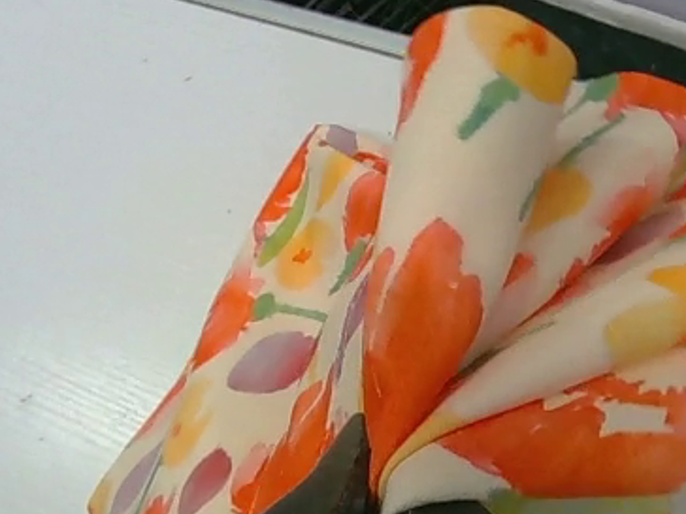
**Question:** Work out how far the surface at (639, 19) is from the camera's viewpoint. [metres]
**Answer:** Approximately 0.324 m

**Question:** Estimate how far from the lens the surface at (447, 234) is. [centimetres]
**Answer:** Approximately 10.7 cm

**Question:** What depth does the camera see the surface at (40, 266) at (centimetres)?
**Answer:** Approximately 34.1 cm

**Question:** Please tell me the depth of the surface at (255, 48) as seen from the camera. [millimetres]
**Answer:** Approximately 359 mm

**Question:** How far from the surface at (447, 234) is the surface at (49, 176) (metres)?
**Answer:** Approximately 0.291 m

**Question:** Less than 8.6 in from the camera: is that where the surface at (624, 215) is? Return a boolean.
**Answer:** True

